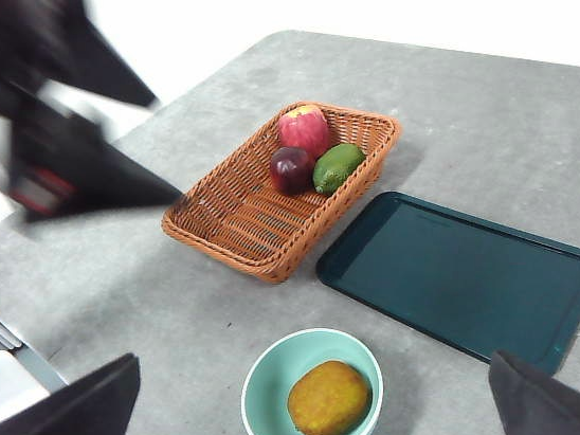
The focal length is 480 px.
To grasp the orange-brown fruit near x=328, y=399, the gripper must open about 2.8 inches.
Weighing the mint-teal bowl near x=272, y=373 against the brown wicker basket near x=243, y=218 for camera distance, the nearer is the mint-teal bowl.
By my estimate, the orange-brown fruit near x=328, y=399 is 15.8 inches from the camera.
